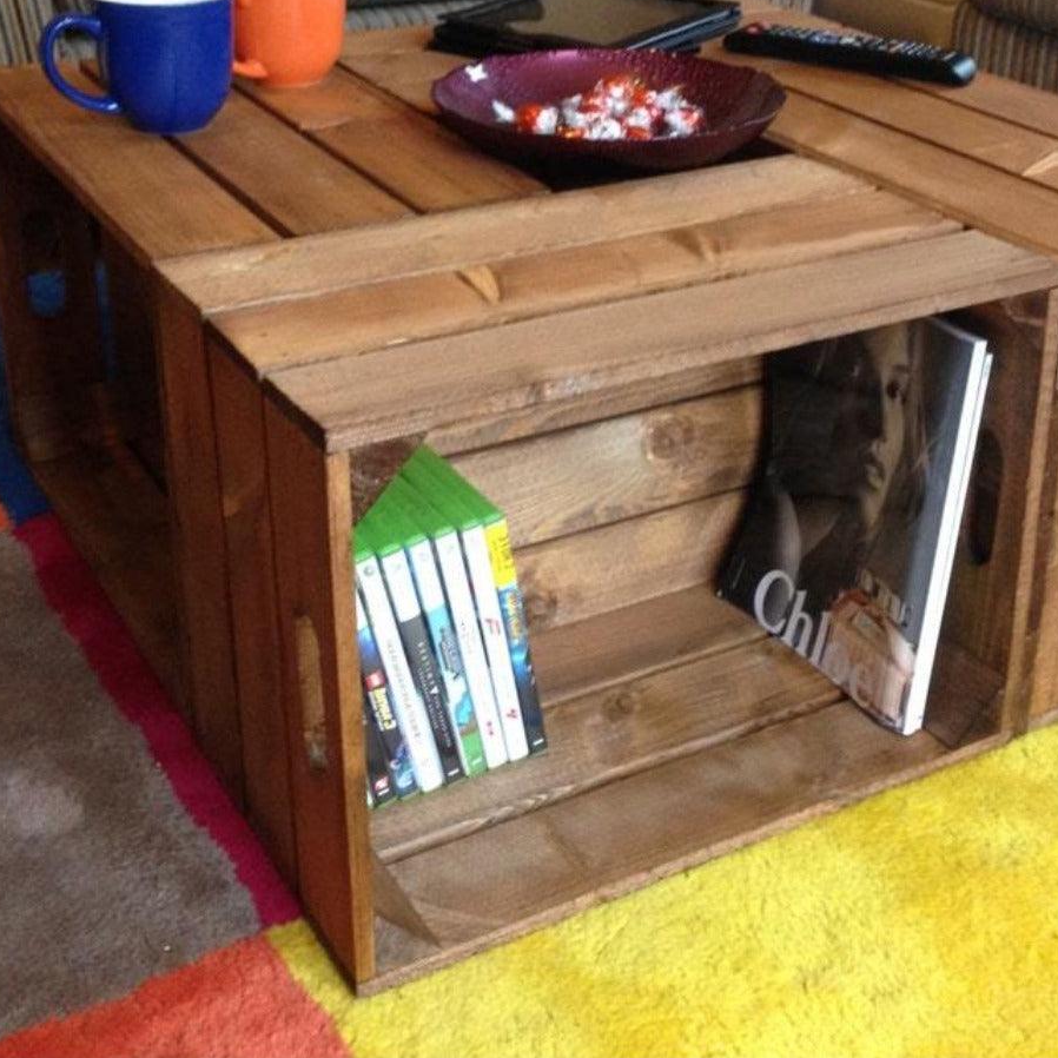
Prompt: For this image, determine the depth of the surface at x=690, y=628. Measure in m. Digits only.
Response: 1.93

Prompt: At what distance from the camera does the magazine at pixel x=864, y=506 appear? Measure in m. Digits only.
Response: 1.85

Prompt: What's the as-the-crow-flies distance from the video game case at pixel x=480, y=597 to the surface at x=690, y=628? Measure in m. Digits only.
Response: 0.25

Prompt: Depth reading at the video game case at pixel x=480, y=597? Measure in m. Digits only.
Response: 1.73

